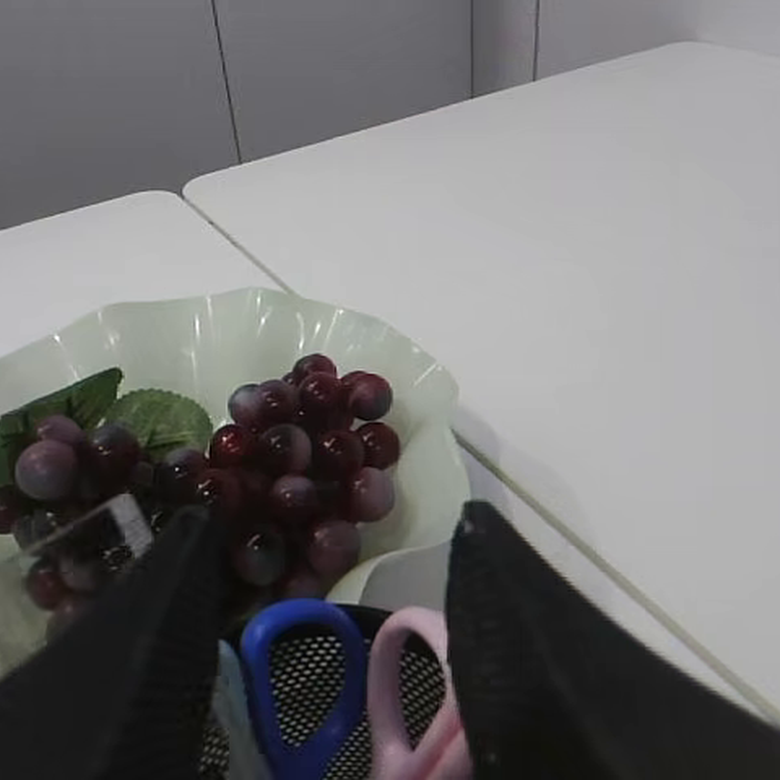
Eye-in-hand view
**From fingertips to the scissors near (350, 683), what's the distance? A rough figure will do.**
About 6cm

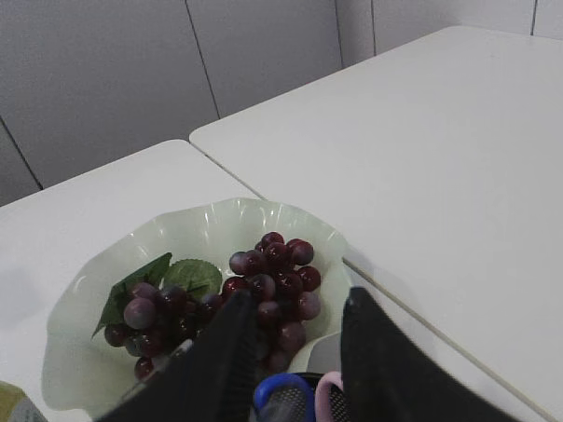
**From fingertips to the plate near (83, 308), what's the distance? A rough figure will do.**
About 28cm

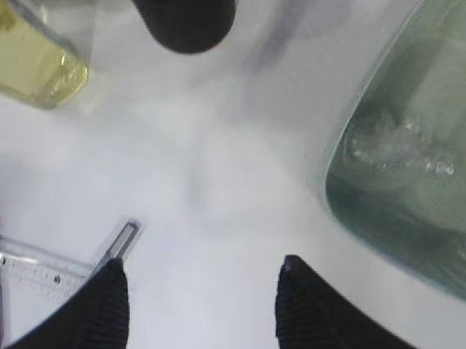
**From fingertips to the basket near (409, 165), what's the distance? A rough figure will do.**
About 27cm

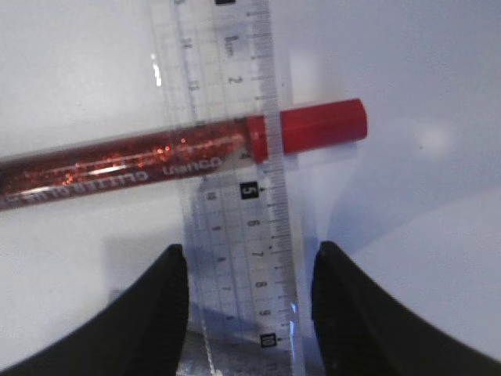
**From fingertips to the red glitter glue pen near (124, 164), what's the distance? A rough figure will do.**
About 5cm

